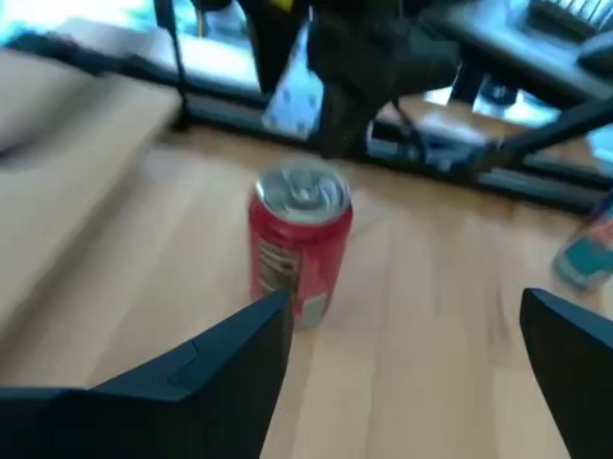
The horizontal offset in the image from the tool tip to the can located at 300,208 is 4.5cm to the left.
The axial distance from the jaws to the can located at 300,208 is 11.6cm.
